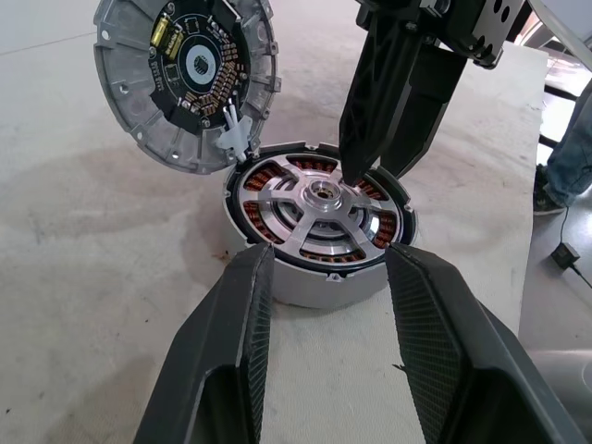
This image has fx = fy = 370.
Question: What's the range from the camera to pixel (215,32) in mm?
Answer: 157mm

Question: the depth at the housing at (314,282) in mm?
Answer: 152mm

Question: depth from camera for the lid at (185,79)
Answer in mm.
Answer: 163mm

